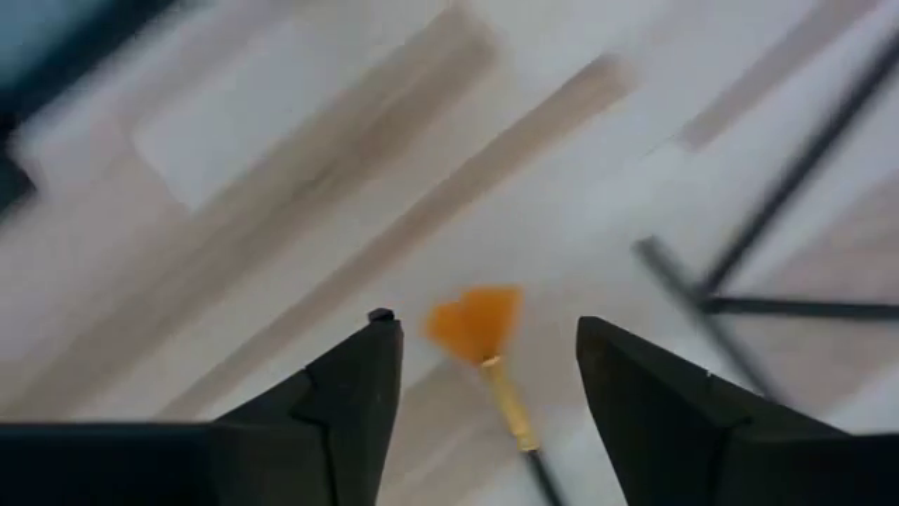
Prompt: Determine how far the end effector tips are from the orange-tipped paintbrush. [millimeters]
Response: roughly 37 mm

Prompt: Is the gripper pointing at the black frame rail @ x=700, y=297 tightly enough, meaning within 30 mm?
Response: no

Prompt: how much further forward from fingertips to the black frame rail @ x=700, y=297
[millimeters]
Response: roughly 35 mm

